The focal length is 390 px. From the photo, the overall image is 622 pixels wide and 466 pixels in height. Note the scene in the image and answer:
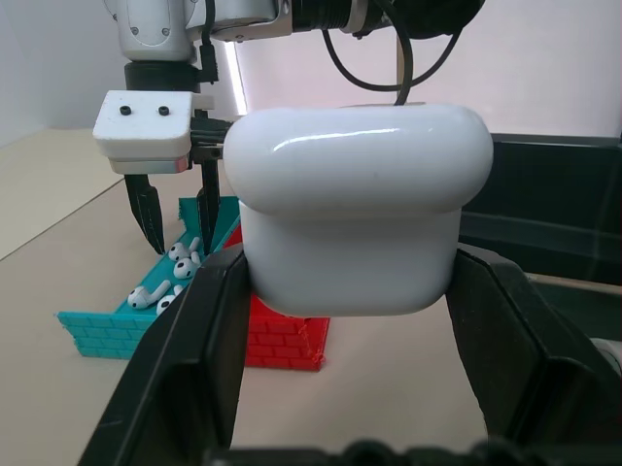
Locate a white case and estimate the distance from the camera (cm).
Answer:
(354, 205), 7.1 cm

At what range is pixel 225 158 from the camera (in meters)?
0.072

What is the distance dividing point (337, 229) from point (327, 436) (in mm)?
118

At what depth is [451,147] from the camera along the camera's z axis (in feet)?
0.220

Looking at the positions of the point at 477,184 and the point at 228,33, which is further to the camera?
the point at 228,33

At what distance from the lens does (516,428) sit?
6.5cm

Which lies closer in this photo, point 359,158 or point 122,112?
point 359,158

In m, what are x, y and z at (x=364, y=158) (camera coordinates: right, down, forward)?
(0.010, -0.013, 0.067)

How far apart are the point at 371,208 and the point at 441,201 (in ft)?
0.043

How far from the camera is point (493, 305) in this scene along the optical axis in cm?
7.1

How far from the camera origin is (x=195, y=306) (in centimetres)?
6.8

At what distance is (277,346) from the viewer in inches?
7.66

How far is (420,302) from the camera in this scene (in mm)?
87

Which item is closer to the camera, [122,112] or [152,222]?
[122,112]

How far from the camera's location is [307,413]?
0.173 meters

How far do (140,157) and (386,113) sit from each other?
168mm

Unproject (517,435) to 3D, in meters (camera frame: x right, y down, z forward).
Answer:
(0.036, 0.035, 0.065)

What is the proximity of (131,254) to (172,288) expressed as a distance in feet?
0.259
